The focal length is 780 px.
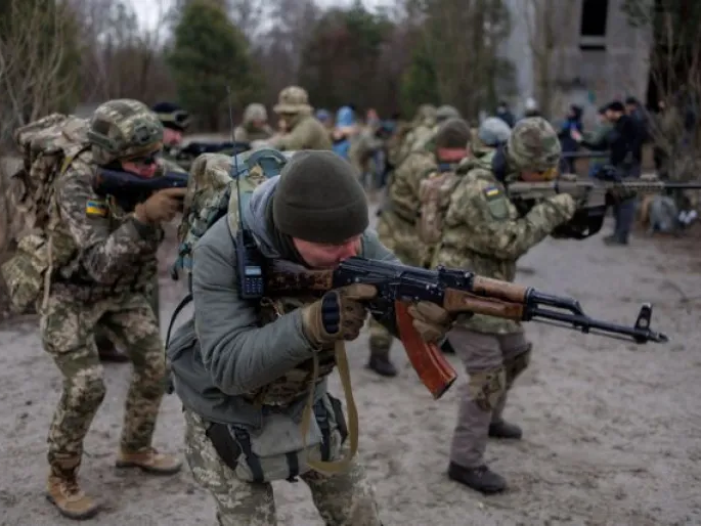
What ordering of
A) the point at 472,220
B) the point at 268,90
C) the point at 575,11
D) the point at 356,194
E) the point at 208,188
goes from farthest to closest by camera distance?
the point at 268,90, the point at 575,11, the point at 472,220, the point at 208,188, the point at 356,194

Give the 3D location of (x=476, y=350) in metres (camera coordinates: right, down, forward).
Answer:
(0.66, 0.46, 4.07)

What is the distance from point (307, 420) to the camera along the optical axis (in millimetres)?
2543

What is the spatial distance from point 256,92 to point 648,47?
16597mm

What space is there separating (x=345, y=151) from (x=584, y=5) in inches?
534

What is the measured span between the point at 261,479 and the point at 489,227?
2070 millimetres

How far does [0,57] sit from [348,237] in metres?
5.37

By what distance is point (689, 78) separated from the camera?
11685 millimetres

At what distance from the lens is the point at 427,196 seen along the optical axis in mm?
5518

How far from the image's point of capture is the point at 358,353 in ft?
21.4

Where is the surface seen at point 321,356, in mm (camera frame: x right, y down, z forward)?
(-94, 308, 2563)

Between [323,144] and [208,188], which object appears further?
[323,144]

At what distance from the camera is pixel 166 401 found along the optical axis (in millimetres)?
5311

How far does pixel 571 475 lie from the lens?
4.29 metres

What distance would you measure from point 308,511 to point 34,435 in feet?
6.18

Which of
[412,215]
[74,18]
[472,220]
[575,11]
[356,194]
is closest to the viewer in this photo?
[356,194]

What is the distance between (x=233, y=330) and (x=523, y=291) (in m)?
0.90

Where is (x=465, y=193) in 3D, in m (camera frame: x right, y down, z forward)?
(0.62, -0.37, 4.19)

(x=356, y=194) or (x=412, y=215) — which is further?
(x=412, y=215)

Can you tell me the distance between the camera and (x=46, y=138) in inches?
154

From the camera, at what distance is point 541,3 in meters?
17.0

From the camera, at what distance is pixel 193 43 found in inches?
1021

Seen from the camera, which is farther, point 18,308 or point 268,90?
point 268,90
